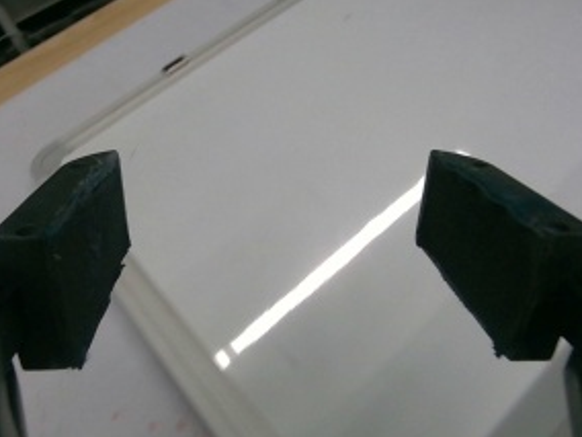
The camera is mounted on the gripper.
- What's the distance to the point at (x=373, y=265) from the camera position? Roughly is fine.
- approximately 20 cm
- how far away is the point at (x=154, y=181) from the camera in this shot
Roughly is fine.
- approximately 24 cm
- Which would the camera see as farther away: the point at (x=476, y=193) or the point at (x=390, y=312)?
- the point at (x=390, y=312)
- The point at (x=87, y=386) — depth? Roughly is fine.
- approximately 19 cm
